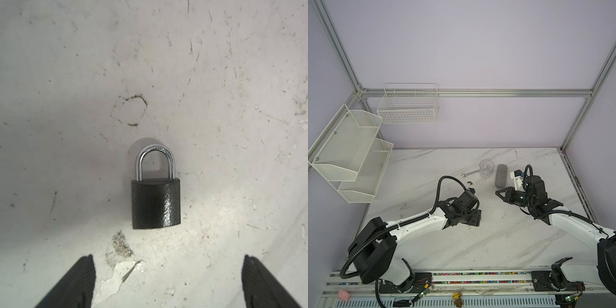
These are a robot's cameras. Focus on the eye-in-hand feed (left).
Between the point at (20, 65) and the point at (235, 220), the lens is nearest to the point at (20, 65).
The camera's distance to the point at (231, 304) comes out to 16.8 centimeters.
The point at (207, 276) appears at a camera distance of 16.3 centimeters.
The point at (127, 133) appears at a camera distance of 14.8 centimeters.
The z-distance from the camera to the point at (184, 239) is 15.9 centimeters.
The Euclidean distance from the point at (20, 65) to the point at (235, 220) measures 17.3 centimeters.
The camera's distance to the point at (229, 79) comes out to 15.7 centimeters.
